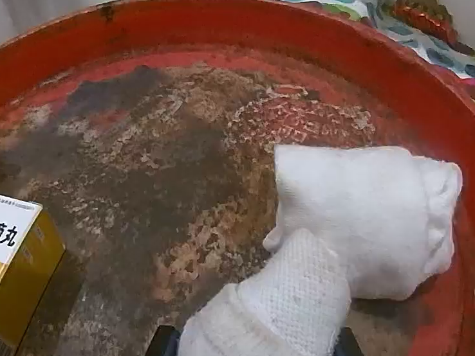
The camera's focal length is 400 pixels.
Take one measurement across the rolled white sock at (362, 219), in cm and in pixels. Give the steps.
Real span ≈ 5.2 cm
Opposite edges: (353, 297), (371, 147)
Span in pixels = √((371 − 353)² + (297 − 147)²) = 151 px
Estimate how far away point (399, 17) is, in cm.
29.7
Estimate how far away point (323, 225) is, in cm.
11.7
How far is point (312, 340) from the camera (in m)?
0.10
